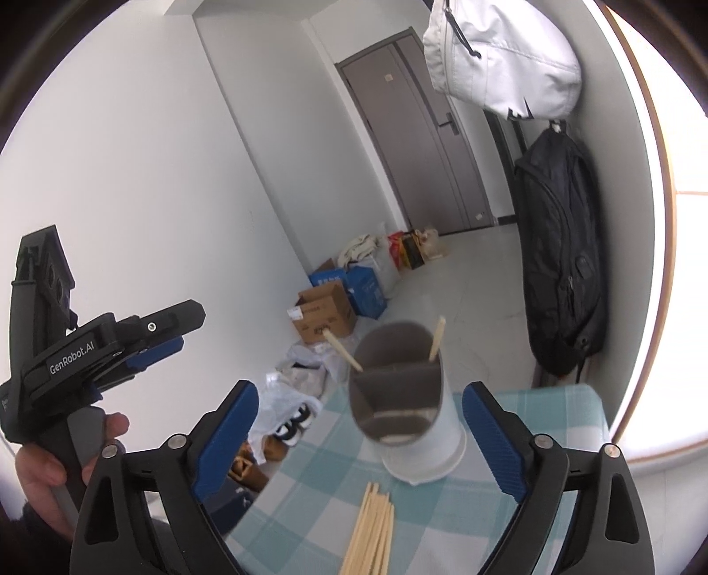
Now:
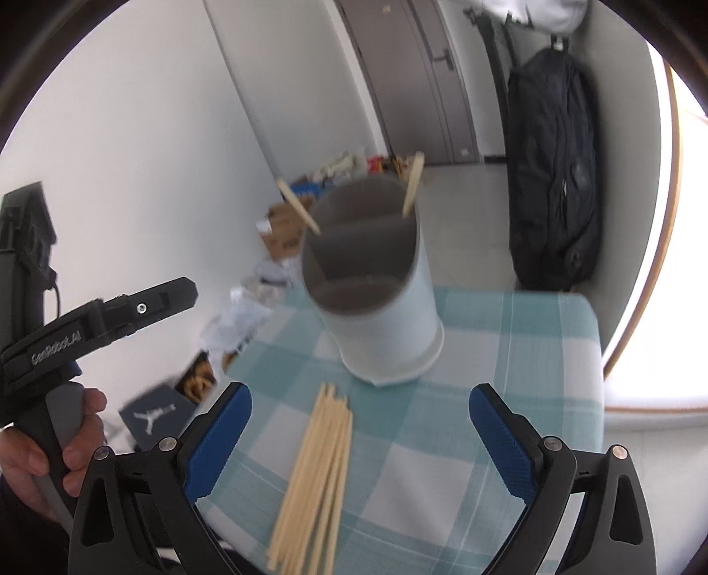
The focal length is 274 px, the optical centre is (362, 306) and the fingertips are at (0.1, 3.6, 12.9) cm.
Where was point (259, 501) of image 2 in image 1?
[317, 573]
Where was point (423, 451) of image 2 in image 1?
[450, 532]
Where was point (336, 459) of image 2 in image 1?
[382, 540]
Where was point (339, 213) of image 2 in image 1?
[377, 356]
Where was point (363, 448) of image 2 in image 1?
[403, 531]
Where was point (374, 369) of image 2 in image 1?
[410, 473]
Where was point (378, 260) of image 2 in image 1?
[412, 397]
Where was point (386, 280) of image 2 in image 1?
[420, 412]
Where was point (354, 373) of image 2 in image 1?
[394, 475]
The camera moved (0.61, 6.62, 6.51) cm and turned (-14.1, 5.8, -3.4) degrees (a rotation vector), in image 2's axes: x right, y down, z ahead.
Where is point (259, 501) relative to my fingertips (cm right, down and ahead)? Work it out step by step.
Same point in image 1: (317, 573)
Lens distortion: too large to triangulate
Estimated depth ≈ 19.6 cm
Right of the camera ≈ -9.8 cm
Down from the camera ≈ 18.5 cm
From the fingertips = (right, down, depth) - fingertips = (-9.8, 18.5, 19.6) - (0.1, 3.6, 12.9) = (-9.9, 14.9, 6.7) cm
Is that point where the fingertips would close? no
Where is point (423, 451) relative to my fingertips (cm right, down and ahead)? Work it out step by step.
Same point in image 1: (450, 532)
Lens distortion: too large to triangulate
Estimated depth ≈ 20.3 cm
Right of the camera ≈ 5.2 cm
Down from the camera ≈ 12.3 cm
From the fingertips = (right, down, depth) - fingertips = (5.2, 12.3, 20.3) - (0.1, 3.6, 12.9) = (5.1, 8.7, 7.4) cm
Is that point where the fingertips would close? no
